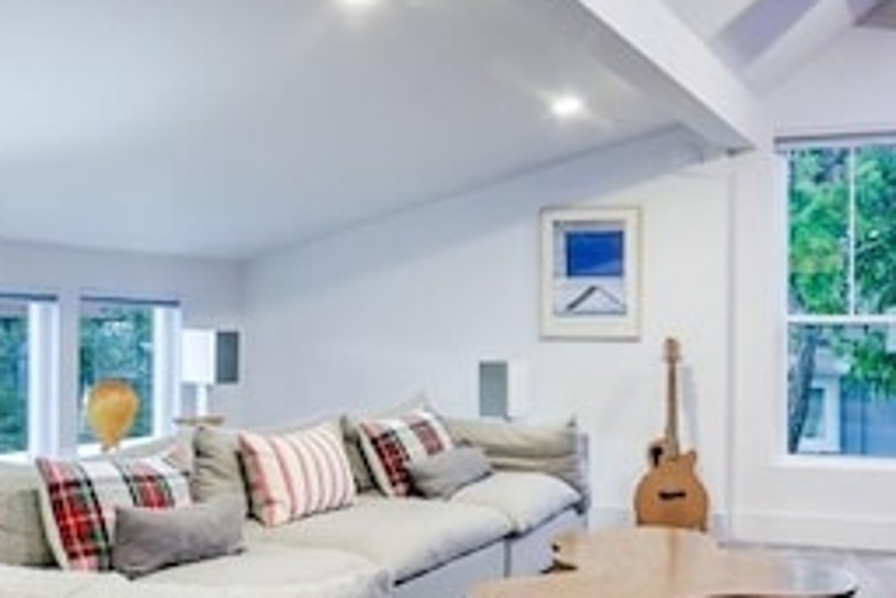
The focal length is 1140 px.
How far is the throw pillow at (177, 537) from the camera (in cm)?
333.6
